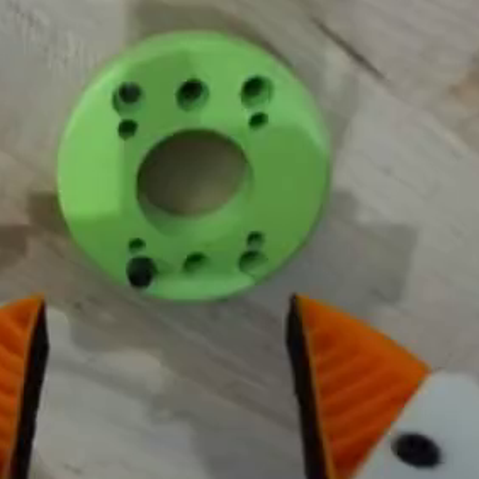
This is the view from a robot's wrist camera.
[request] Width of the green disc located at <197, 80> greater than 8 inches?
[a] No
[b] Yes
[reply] a
